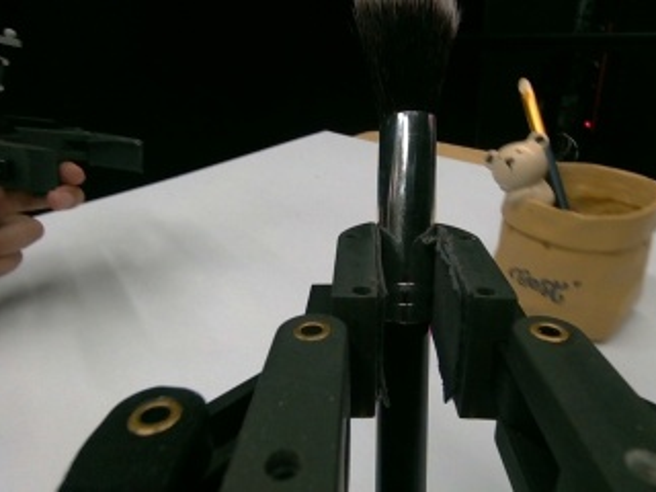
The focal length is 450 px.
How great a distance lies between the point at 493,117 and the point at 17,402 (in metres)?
1.494

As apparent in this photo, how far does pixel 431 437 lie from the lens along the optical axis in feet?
0.642

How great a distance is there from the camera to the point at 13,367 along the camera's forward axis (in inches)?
11.39

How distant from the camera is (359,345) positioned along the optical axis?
7.0cm

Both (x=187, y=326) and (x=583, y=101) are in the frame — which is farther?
(x=583, y=101)

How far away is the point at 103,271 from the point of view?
386mm

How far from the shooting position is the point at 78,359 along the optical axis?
28.7 cm

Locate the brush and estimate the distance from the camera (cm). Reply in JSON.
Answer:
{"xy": [404, 154], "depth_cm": 8.4}

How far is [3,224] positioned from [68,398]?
0.136 meters

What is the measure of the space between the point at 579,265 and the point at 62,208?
32.2 cm

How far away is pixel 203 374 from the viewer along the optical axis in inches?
10.15

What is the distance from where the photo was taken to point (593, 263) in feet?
0.675

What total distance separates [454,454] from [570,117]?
1.989 m

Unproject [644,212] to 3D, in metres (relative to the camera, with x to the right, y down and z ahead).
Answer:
(0.145, -0.016, 0.191)

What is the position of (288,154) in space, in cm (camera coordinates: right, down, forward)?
(-5.4, -12.6, 62.3)

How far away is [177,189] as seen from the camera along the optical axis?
54.3 cm

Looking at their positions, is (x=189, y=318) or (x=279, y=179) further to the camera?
(x=279, y=179)

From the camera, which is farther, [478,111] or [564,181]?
[478,111]
